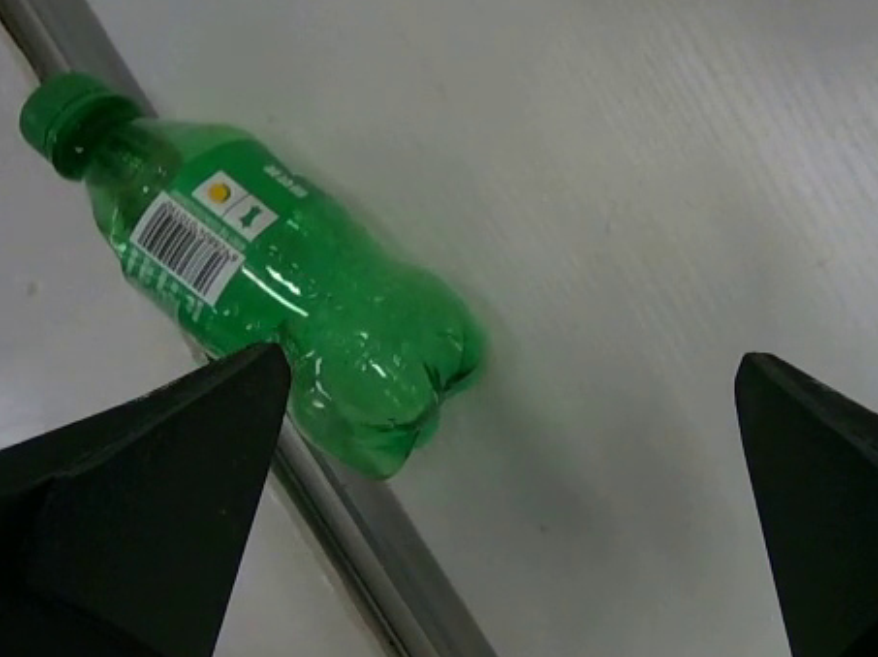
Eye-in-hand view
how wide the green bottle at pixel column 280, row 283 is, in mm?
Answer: 56 millimetres
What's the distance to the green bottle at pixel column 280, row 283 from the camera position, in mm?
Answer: 208 millimetres
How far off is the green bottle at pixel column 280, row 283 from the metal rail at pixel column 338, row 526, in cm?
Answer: 11.1 centimetres
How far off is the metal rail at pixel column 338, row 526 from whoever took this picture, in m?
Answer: 0.275 metres
